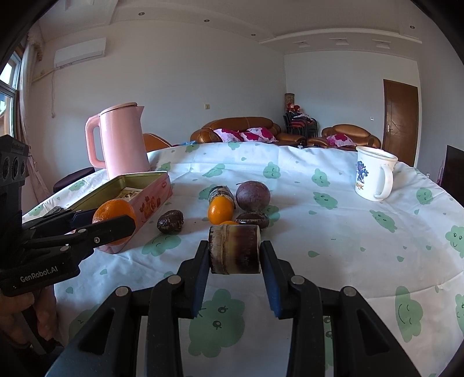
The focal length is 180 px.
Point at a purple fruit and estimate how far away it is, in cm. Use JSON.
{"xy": [252, 195], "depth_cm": 25.1}
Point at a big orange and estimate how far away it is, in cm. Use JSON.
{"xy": [113, 208], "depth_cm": 13.1}
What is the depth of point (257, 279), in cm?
15.9
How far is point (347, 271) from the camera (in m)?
0.15
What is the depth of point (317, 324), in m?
0.05
